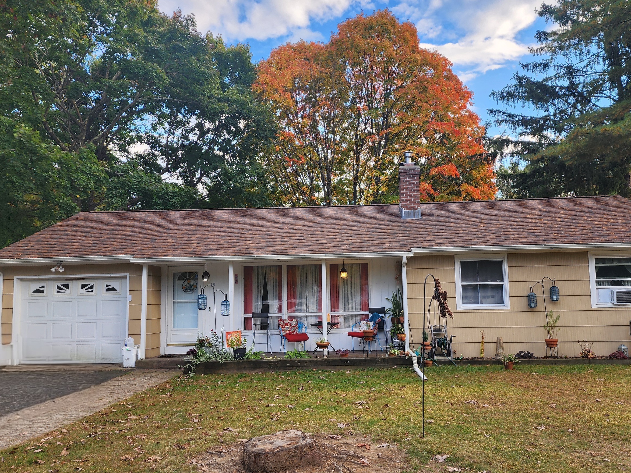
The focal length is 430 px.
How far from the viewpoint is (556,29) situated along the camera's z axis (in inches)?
685

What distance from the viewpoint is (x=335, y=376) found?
345 inches

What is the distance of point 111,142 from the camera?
2141 centimetres

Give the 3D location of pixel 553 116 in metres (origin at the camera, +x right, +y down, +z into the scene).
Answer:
(10.78, -5.39, 19.19)

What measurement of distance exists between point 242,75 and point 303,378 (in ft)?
61.3

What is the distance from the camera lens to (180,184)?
21699mm

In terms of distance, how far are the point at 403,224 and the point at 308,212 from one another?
3.24 m

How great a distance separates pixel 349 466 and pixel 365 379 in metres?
4.45

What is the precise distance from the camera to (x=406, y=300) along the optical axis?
10359 millimetres

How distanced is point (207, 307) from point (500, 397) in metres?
7.67

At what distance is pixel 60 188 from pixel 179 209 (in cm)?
465

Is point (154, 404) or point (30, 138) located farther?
point (30, 138)

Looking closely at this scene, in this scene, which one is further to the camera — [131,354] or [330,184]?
[330,184]

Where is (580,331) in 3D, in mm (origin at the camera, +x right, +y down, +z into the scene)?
(6344, 2271, 9901)

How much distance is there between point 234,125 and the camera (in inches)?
849

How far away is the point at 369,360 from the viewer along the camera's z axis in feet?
31.7

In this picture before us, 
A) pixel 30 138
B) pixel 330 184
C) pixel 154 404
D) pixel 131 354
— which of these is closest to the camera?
pixel 154 404

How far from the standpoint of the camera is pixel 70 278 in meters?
11.5

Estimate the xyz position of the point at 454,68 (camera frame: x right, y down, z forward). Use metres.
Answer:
(6.75, -8.08, 20.89)

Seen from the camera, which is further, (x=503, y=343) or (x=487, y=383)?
(x=503, y=343)

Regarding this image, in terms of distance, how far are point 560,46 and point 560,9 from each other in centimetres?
242

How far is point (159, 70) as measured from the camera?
19.3 m

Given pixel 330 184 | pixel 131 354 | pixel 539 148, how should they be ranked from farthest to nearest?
pixel 330 184 > pixel 539 148 > pixel 131 354
